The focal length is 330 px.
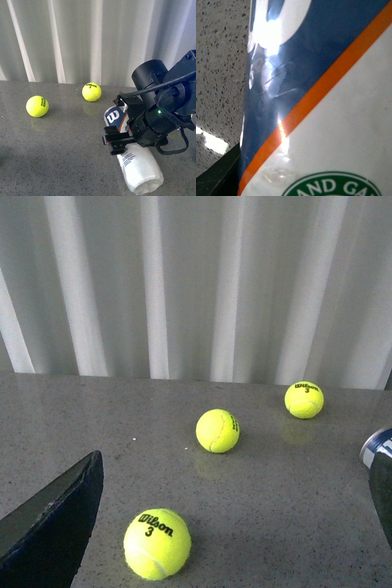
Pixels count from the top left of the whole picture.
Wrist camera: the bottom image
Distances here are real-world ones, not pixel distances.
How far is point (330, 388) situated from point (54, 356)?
62.1 cm

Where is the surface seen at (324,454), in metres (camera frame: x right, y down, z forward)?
(0.207, 0.101, 0.517)

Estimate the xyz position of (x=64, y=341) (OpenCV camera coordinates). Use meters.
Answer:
(-0.285, -0.110, 0.712)

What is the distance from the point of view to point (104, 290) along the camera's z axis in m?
0.63

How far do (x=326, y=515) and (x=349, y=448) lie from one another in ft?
0.54

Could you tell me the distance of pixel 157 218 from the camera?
0.54 m

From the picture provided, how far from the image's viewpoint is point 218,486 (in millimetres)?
450

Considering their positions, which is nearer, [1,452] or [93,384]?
[1,452]

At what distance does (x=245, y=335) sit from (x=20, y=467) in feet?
1.50

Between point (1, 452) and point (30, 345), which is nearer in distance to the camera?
point (1, 452)

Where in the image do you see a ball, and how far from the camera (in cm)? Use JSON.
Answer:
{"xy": [156, 543], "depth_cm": 31.0}

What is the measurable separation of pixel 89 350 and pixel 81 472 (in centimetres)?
64.3

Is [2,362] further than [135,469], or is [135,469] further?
[2,362]

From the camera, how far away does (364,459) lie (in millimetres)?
451

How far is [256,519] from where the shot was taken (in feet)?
1.32

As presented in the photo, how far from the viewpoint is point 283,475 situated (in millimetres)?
472

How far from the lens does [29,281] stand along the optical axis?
63.1 centimetres

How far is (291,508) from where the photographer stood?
420 millimetres
